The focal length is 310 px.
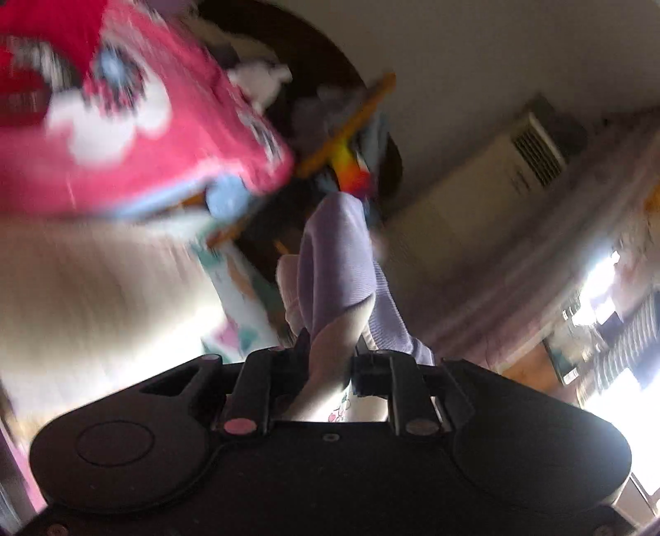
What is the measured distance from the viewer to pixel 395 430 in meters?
0.060

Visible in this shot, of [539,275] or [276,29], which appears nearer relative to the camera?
[539,275]

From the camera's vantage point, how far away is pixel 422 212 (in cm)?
142.7

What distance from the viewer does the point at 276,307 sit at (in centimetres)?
120.5

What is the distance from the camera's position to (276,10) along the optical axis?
1404 millimetres

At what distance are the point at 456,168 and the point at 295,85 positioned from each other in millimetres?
901

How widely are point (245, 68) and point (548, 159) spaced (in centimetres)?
149.6

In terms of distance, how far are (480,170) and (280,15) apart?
4.994 feet

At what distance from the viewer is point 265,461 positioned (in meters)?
0.052

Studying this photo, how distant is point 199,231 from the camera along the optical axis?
910 millimetres

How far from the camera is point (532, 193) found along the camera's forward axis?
1268 millimetres

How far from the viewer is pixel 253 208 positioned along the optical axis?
3.388ft

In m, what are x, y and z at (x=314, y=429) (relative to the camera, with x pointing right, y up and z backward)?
(-0.004, -0.036, -0.062)

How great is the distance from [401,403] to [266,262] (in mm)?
1291

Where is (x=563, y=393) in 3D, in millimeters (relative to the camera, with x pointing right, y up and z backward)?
(1567, -846, -1503)

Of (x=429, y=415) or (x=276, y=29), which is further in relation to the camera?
(x=276, y=29)

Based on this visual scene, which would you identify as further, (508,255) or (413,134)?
(413,134)

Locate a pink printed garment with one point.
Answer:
(136, 124)
